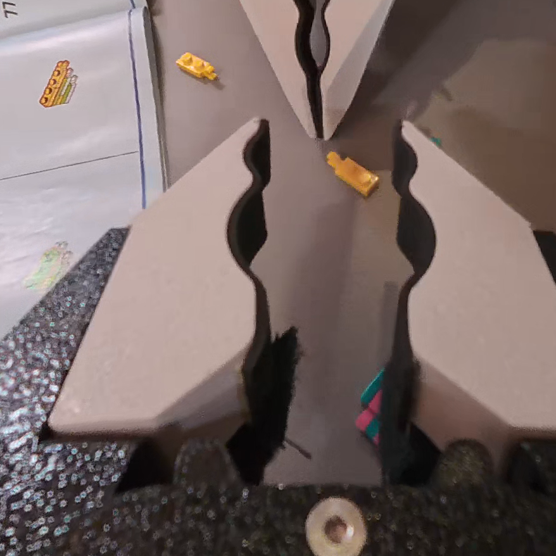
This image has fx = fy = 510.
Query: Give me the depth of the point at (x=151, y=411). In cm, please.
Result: Depth: 7.0 cm.
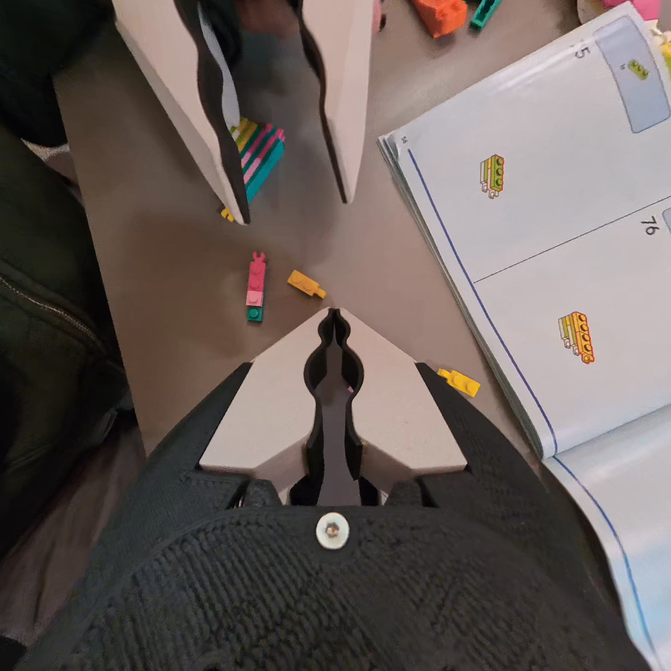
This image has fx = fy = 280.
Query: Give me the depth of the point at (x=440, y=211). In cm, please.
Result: Depth: 15.5 cm.
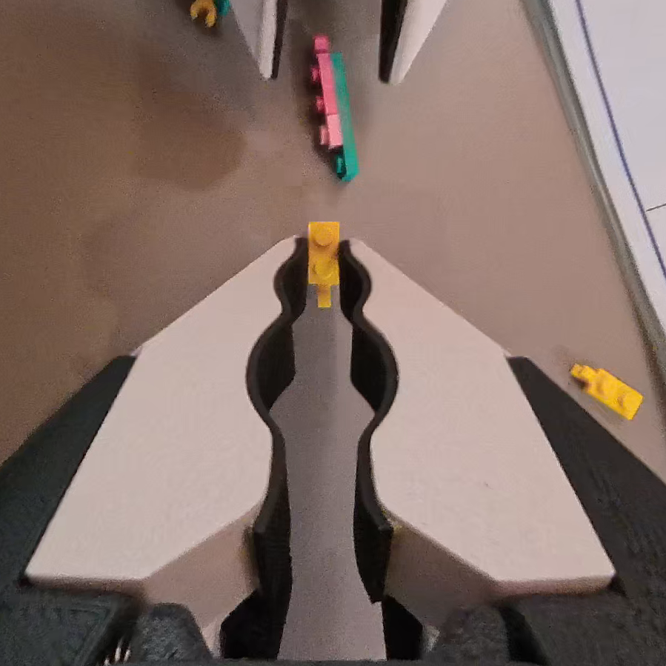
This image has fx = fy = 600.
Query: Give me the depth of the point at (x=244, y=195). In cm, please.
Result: Depth: 15.7 cm.
